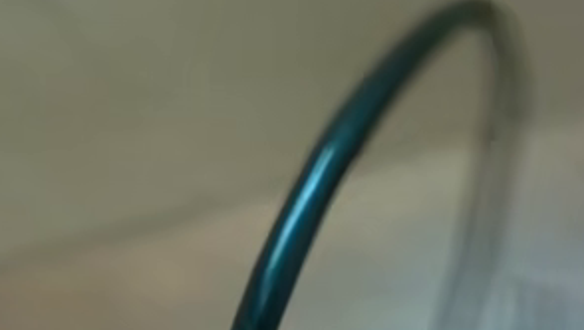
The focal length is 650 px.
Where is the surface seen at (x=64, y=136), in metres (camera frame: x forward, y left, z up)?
(0.511, 0.186, 0.023)

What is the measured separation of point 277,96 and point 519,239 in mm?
224

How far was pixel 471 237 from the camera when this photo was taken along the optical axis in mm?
542

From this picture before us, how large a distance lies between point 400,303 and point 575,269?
13.3cm

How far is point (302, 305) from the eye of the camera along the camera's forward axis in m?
0.555

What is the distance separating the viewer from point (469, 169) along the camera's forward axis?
0.572 meters

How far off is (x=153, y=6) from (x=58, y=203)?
0.262 meters

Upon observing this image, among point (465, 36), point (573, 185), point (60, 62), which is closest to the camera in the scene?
point (60, 62)

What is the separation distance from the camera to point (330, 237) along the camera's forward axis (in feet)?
1.902

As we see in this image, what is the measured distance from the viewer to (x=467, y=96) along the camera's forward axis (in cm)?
53.9

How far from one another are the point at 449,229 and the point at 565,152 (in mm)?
114

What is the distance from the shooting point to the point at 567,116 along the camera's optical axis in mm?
569

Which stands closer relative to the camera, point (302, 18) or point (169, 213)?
point (302, 18)

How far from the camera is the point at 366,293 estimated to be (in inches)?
21.46

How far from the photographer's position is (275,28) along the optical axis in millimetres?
447

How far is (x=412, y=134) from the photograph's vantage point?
57.5 cm

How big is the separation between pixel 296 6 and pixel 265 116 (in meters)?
0.117

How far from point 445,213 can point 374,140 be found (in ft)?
0.284

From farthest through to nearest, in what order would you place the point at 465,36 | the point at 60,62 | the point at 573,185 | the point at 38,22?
1. the point at 573,185
2. the point at 465,36
3. the point at 60,62
4. the point at 38,22

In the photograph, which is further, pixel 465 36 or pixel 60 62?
pixel 465 36

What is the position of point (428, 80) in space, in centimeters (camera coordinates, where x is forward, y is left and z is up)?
(51.5, -10.4, 6.5)

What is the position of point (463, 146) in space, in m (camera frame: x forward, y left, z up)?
(0.584, -0.149, 0.016)

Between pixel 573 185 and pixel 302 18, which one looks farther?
pixel 573 185
